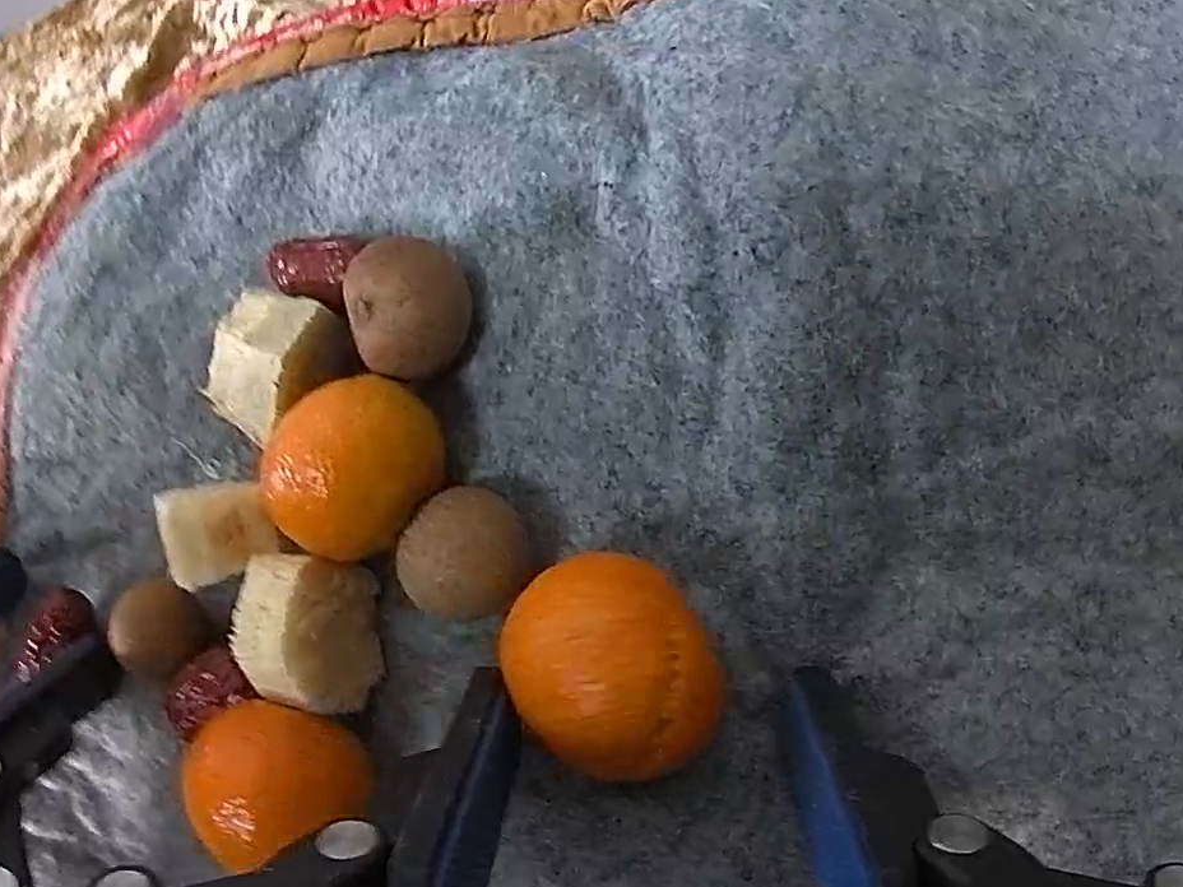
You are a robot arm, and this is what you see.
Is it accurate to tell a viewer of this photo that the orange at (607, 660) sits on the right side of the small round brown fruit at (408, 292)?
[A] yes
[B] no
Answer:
[A] yes
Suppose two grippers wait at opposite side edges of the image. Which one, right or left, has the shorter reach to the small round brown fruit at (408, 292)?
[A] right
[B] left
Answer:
[B] left
